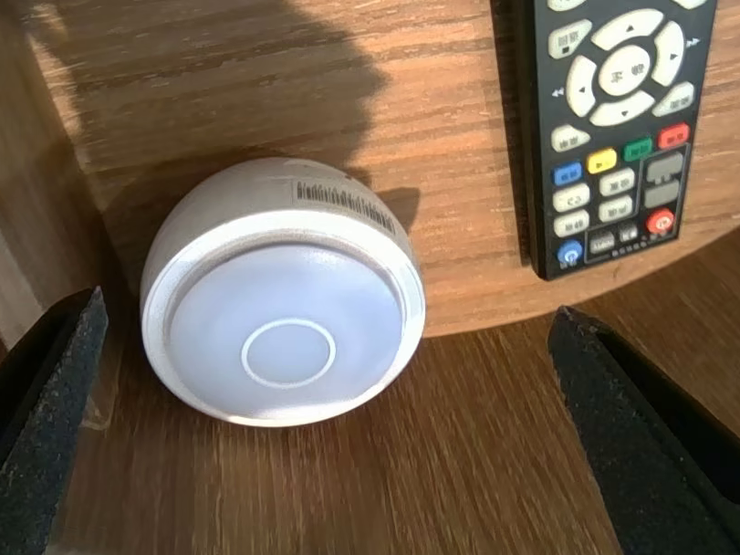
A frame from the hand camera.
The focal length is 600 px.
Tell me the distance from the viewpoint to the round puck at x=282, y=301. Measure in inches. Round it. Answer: It's roughly 6 inches from the lens.
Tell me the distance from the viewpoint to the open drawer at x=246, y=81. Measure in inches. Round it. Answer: It's roughly 7 inches from the lens.
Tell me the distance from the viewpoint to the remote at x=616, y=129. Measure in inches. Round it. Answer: It's roughly 7 inches from the lens.
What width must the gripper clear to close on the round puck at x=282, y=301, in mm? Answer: That'd be about 76 millimeters.
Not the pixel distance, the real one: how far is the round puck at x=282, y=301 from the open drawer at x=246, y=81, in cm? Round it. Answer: It comes to 7 centimeters.
